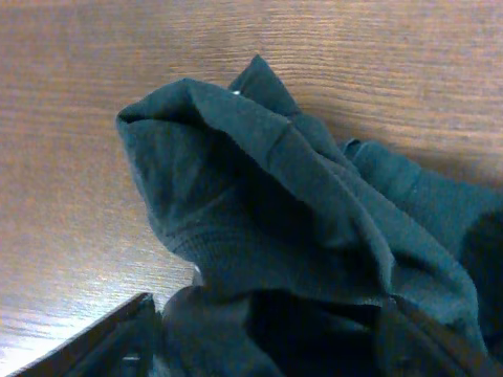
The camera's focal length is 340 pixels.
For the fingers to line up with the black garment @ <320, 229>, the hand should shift 1.7 cm to the right.
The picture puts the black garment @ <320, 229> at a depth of 10.8 cm.
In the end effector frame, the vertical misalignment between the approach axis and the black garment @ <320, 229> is 1.4 cm up.
